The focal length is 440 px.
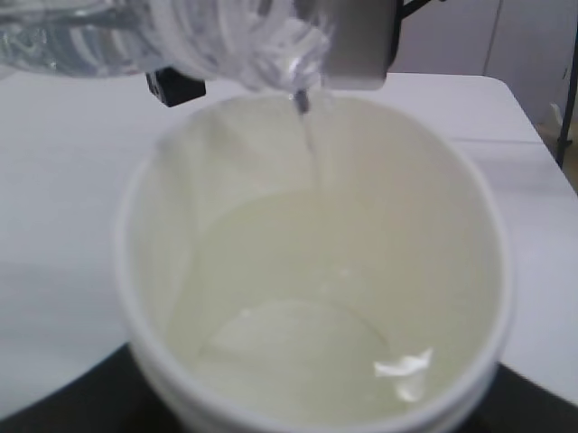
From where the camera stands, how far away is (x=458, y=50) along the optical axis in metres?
1.413

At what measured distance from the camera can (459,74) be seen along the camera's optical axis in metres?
1.461

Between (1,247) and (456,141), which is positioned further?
(456,141)

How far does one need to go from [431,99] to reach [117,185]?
32.6 cm

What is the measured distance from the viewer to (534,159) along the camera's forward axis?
0.365 meters

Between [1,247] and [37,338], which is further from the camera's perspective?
[1,247]

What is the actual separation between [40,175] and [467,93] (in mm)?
424

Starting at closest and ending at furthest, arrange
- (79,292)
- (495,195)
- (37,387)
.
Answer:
(37,387) → (79,292) → (495,195)

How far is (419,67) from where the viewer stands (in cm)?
145.3

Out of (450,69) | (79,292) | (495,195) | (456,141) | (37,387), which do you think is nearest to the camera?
(37,387)

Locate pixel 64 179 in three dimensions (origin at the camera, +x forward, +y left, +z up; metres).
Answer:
(0.350, 0.176, 0.018)

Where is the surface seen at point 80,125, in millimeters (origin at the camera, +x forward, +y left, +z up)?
(431, 201, 73)

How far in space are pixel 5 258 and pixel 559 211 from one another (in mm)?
358

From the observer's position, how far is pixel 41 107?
471 mm

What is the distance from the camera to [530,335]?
0.220 meters

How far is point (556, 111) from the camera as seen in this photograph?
1513 mm

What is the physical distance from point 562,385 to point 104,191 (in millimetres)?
305

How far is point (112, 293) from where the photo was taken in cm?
24.8

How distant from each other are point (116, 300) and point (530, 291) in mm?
225

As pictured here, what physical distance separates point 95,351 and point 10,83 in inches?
17.85

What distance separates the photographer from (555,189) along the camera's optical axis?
327 mm

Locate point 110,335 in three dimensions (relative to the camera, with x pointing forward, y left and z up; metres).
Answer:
(0.224, 0.089, -0.067)

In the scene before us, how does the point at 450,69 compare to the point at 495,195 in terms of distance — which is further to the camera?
the point at 450,69
